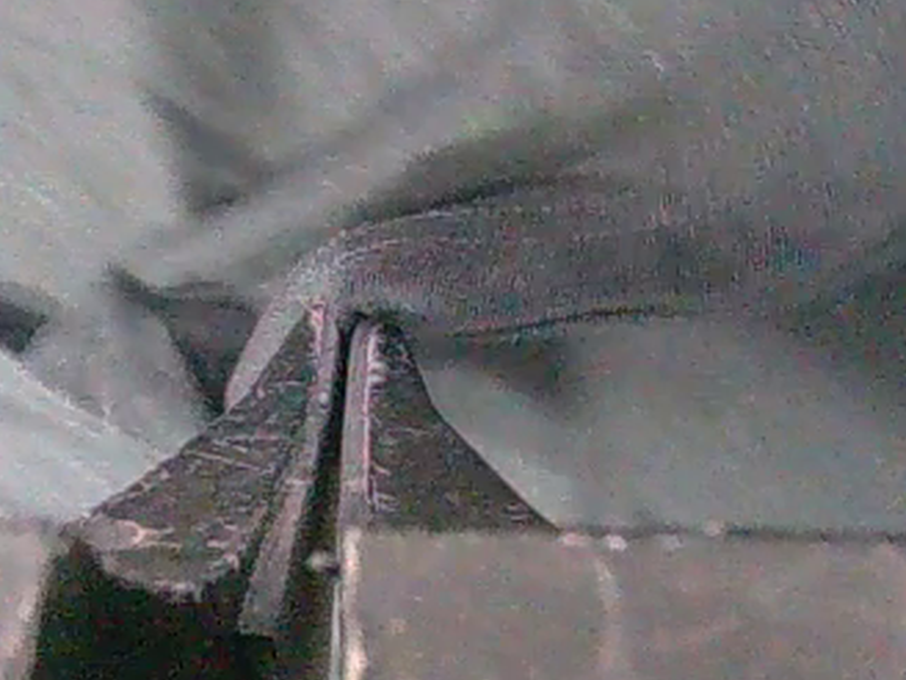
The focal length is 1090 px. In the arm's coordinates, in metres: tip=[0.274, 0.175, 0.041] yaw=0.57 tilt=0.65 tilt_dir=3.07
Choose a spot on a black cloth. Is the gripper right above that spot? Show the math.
Black cloth: pixel (534, 247)
Spot straight below the gripper: (432, 260)
Offset right in the image ≈ 0.014 m
Offset up in the image ≈ 0.004 m
Image right, in the arm's axes = (cos(yaw), sin(yaw)) = (cos(0.57), sin(0.57)) = (0.842, 0.540)
Image up, in the arm's axes = (-sin(yaw), cos(yaw)) = (-0.540, 0.842)
Move = offset right · image right + offset up · image up = 0.014 · (0.842, 0.540) + 0.004 · (-0.540, 0.842) = (0.010, 0.011) m
Goal = tip + move = (0.274, 0.175) + (0.010, 0.011) = (0.284, 0.186) m
Distance to move = √(0.010² + 0.011²) = 0.015 m
Lined up (within 0.02 m)? 0.015 < 0.02, so yes
